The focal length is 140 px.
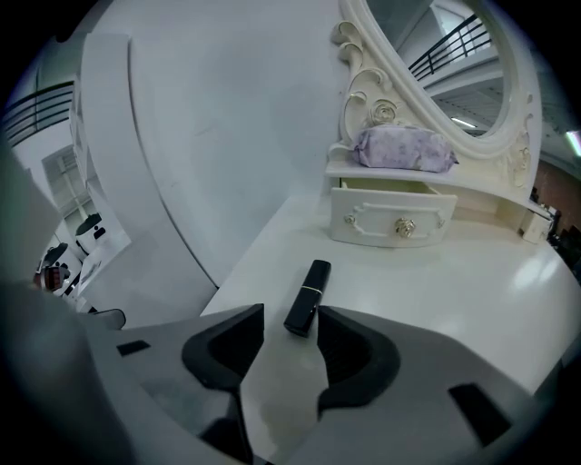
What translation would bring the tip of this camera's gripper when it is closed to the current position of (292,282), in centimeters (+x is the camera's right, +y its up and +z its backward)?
(1.0, 0.3, -4.2)

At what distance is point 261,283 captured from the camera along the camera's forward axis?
0.15m

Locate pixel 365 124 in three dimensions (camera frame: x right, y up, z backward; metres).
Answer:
(0.150, 0.228, -0.209)

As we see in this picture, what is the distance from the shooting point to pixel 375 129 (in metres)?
0.14

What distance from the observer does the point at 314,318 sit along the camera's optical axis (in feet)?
0.34

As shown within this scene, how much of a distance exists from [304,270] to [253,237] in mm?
400

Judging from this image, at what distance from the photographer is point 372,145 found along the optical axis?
15.0 centimetres

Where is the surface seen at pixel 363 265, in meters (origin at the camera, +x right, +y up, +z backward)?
(0.086, -0.032, -0.149)

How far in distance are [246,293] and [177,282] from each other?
0.82 meters

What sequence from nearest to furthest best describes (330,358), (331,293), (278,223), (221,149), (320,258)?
(330,358), (331,293), (320,258), (278,223), (221,149)

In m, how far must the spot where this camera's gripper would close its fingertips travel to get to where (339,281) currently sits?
0.07

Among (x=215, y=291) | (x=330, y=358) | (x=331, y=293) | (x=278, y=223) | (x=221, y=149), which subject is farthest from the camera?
(x=215, y=291)

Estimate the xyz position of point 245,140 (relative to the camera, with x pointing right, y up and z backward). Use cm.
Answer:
(-12.3, 26.9, -32.1)

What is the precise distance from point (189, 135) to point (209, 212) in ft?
0.99

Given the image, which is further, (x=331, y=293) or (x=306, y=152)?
(x=306, y=152)

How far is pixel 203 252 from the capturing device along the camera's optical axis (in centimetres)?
71.4

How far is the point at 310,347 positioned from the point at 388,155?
0.24m

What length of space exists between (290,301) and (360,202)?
13.2 cm

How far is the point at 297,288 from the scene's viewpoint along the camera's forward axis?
142 millimetres

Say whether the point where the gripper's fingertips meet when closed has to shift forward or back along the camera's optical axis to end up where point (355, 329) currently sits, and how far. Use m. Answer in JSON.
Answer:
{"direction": "back", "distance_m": 0.049}

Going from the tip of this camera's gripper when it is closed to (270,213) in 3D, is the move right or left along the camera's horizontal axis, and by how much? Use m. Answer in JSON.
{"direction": "left", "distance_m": 0.057}

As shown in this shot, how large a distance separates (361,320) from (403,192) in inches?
5.45

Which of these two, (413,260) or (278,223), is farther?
(278,223)

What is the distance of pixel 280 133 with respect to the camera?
0.967 ft

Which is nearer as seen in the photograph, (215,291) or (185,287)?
(185,287)

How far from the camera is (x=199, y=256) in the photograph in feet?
2.50

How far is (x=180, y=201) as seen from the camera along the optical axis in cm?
52.5
